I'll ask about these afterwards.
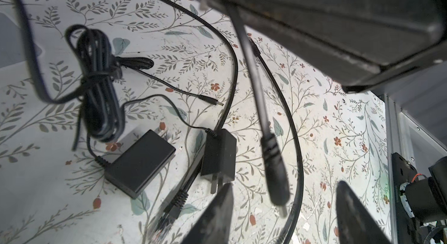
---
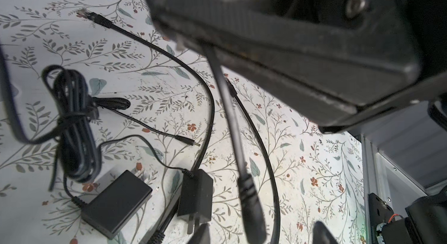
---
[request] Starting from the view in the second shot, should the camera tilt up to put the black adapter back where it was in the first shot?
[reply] no
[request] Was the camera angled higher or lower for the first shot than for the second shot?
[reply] lower
